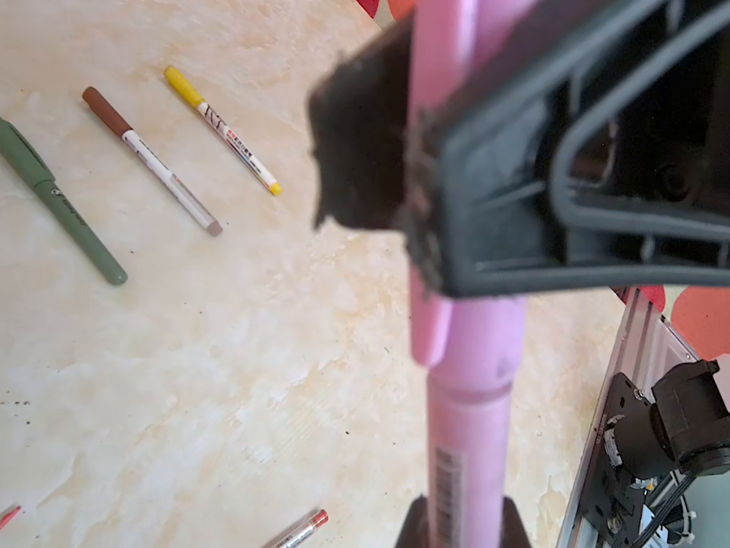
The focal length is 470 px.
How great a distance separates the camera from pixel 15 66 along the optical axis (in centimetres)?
40.6

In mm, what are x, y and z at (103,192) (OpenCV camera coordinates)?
(-185, -57, 385)

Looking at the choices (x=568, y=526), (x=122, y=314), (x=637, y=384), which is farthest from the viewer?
(x=637, y=384)

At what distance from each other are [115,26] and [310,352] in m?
0.33

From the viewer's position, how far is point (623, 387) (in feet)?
1.76

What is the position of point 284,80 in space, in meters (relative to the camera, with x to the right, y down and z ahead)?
(-0.084, -0.204, 0.544)

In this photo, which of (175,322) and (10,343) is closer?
(10,343)

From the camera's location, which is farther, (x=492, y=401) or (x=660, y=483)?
(x=660, y=483)

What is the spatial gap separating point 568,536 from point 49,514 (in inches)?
14.98

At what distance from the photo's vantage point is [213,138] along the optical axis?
45.7 centimetres

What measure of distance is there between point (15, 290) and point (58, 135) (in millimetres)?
123

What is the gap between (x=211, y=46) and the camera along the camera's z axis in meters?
0.52

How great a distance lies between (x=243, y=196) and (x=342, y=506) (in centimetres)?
25.3

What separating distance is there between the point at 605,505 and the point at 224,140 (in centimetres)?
49.1

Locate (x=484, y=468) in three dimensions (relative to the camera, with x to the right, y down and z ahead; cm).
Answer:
(1.6, 2.4, 6.2)

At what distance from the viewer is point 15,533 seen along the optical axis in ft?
0.90

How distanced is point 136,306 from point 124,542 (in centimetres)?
13.4

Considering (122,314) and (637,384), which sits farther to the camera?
(637,384)

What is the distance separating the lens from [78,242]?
13.97 inches

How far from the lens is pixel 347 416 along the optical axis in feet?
1.24

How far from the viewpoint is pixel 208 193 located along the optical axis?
424mm

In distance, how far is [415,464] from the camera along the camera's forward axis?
1.252ft

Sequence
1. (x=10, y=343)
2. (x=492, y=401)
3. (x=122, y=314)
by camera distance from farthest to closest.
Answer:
(x=122, y=314)
(x=10, y=343)
(x=492, y=401)
